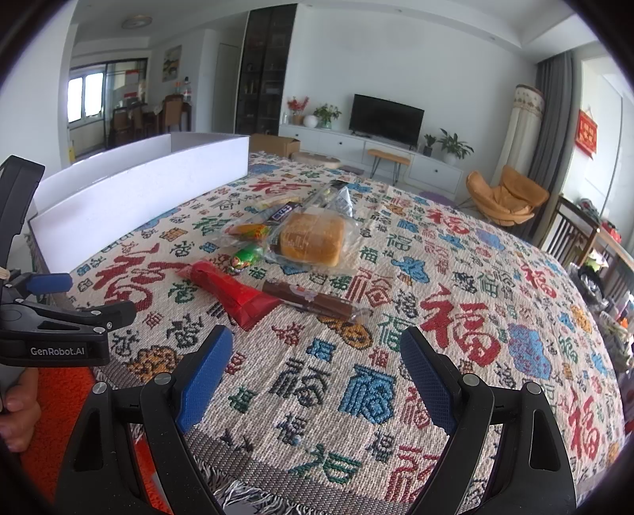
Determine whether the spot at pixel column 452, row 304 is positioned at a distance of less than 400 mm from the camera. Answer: yes
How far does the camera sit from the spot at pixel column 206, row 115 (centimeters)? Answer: 357 cm
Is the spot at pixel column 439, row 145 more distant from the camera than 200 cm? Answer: yes
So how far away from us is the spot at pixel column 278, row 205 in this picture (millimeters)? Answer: 406 mm
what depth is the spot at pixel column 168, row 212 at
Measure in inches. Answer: 15 in
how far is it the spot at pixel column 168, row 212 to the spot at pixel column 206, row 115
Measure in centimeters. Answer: 445 cm
